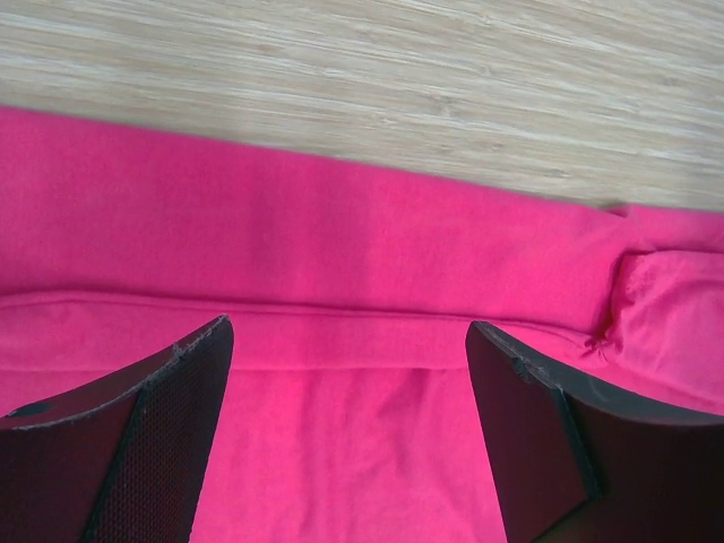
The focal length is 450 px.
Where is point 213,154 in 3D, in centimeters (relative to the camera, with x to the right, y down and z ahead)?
(-7.5, -6.0, 22.3)

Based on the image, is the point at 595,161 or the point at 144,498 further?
the point at 595,161

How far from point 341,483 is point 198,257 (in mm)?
155

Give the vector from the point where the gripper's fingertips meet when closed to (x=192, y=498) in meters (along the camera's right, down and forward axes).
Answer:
(-0.040, 0.039, -0.037)

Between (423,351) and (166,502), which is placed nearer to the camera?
(166,502)

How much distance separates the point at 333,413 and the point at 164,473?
167 mm

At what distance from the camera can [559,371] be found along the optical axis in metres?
0.10

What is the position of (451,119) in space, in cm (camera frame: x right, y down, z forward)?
(5.3, -9.2, 26.3)

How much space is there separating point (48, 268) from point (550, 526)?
22.5cm

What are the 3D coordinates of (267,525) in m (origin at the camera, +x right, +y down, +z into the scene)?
(-0.055, 0.143, 0.251)

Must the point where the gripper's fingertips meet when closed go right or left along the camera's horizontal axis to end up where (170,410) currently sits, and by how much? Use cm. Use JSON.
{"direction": "left", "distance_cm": 3.9}

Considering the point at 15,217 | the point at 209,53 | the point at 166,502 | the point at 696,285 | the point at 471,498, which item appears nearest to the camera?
the point at 166,502

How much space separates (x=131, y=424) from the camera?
0.266 feet

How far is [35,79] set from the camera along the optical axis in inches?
7.79

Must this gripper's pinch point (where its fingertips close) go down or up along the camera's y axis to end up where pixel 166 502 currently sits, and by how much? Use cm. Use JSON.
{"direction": "down", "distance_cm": 3.2}

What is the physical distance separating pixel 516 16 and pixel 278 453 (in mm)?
296

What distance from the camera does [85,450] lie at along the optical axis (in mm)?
67

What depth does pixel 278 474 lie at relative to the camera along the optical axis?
0.25 m

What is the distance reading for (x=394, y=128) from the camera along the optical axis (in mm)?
252

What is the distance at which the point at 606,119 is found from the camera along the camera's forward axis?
29.8 centimetres

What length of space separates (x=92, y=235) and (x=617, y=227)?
12.10 inches

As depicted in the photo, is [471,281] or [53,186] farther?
[471,281]

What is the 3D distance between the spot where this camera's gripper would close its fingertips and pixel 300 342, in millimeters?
101

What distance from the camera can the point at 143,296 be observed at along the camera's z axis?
0.22 meters

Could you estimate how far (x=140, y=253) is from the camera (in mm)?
216

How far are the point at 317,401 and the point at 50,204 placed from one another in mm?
166

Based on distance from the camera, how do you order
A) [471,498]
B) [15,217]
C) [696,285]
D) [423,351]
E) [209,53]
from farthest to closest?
[696,285] > [471,498] > [423,351] > [209,53] > [15,217]
